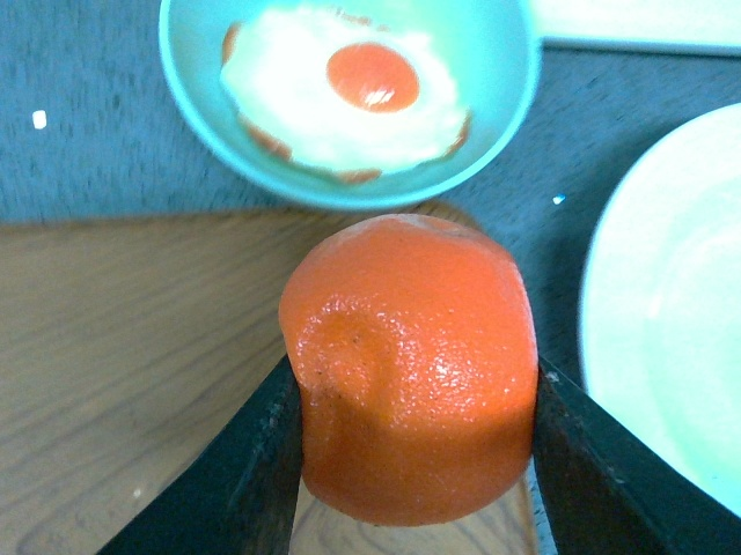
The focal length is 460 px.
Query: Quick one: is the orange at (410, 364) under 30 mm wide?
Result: No.
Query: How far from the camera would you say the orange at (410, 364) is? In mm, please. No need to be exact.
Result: 83 mm.
